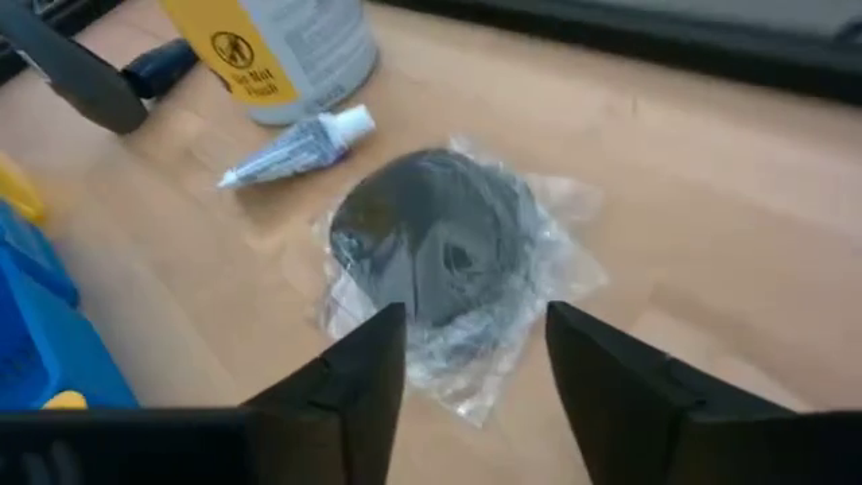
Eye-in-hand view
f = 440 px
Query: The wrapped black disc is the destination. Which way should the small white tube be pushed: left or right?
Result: right
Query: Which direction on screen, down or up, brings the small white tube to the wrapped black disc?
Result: down
